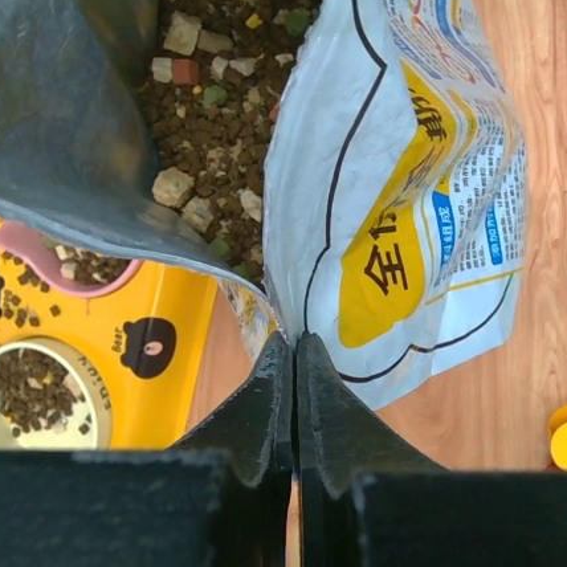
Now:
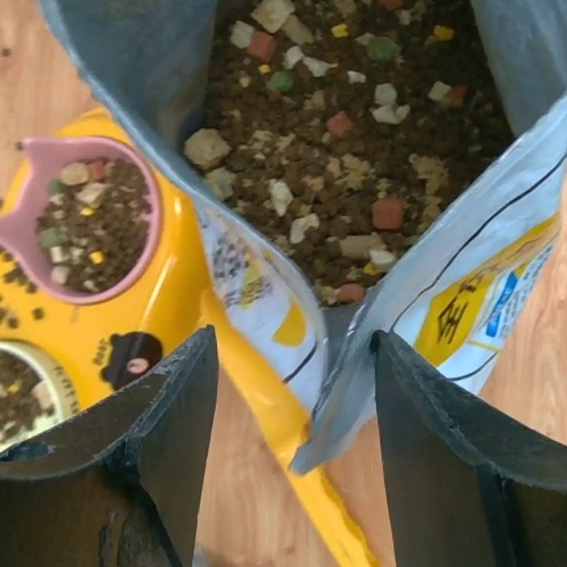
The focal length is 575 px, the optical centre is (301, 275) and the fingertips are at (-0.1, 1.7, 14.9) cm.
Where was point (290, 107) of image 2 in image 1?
[232, 116]
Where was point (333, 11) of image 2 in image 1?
[239, 5]
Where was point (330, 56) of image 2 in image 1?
[254, 49]
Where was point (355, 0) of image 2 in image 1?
out of view
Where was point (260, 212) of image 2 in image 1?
[241, 226]
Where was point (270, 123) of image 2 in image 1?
[218, 139]
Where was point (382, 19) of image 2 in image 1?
out of view
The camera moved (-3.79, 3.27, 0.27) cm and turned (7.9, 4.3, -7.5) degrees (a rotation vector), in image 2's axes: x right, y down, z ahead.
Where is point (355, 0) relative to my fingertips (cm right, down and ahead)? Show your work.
Same point in image 1: out of view, so can't triangulate
Estimated depth ≈ 31.4 cm
Right of the camera = (x - centre x) × depth / focal length = (355 - 301) × 31.4 / 575 = 2.9 cm
Down from the camera = (y - centre y) × depth / focal length = (0 - 275) × 31.4 / 575 = -15.0 cm
From the fingertips = (right, down, depth) - fingertips = (2.9, -15.0, 31.4) - (-0.1, 1.7, 14.9) = (3.0, -16.7, 16.5) cm
Between the fingers? no
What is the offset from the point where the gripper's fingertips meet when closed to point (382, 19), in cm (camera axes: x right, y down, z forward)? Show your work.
Same point in image 1: out of view, so can't triangulate
Estimated depth ≈ 31.2 cm
Right of the camera = (x - centre x) × depth / focal length = (382 - 301) × 31.2 / 575 = 4.4 cm
Down from the camera = (y - centre y) × depth / focal length = (19 - 275) × 31.2 / 575 = -13.9 cm
From the fingertips = (right, down, depth) - fingertips = (4.4, -13.9, 31.2) - (-0.1, 1.7, 14.9) = (4.5, -15.6, 16.3) cm
Between the fingers? no
